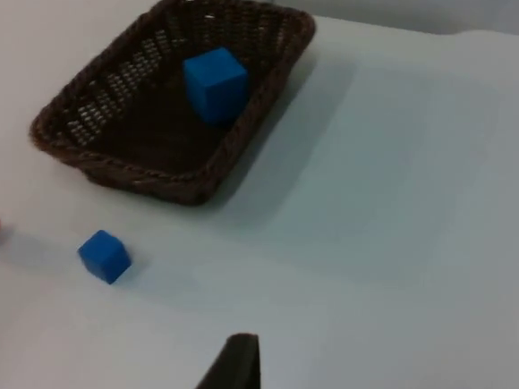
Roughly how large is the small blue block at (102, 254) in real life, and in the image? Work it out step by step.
Physical span ≈ 3.9 cm
Edge pixels: (88, 240), (121, 273)
Span in the image = √((121 − 88)² + (273 − 240)²) = 47 px
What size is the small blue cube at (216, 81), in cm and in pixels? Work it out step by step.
Physical span ≈ 7.1 cm
Edge pixels: (207, 53), (229, 120)
Span in the image = √((229 − 207)² + (120 − 53)²) = 71 px
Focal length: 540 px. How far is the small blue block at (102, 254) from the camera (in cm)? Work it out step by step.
Depth = focal length × physical span ÷ span in the image = 540 × 3.9 ÷ 47 = 44.8 cm
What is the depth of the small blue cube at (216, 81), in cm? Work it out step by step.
Depth = focal length × physical span ÷ span in the image = 540 × 7.1 ÷ 71 = 54.0 cm
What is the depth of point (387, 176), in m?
0.544
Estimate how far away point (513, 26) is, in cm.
68.3
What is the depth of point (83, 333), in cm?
44.1
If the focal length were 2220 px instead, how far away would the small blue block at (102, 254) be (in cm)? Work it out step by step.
Depth = focal length × physical span ÷ span in the image = 2220 × 3.9 ÷ 47 = 184.2 cm
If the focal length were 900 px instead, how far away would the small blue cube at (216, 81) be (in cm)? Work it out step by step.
Depth = focal length × physical span ÷ span in the image = 900 × 7.1 ÷ 71 = 90.0 cm
